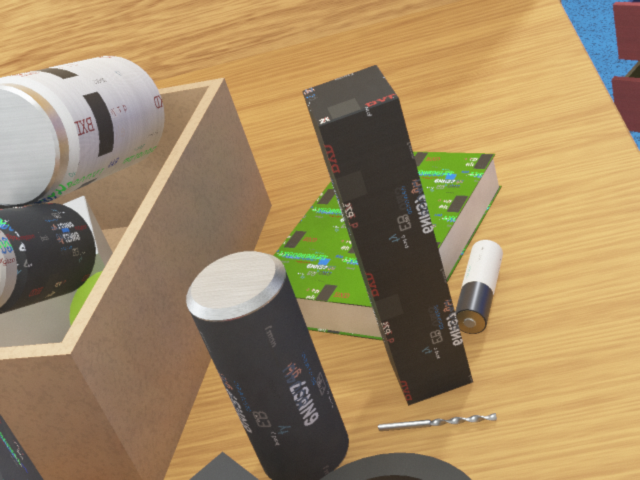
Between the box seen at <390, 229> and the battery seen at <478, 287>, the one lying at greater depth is the battery.
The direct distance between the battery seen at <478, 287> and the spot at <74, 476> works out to 11 inches.
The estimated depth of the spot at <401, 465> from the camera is 19 inches.
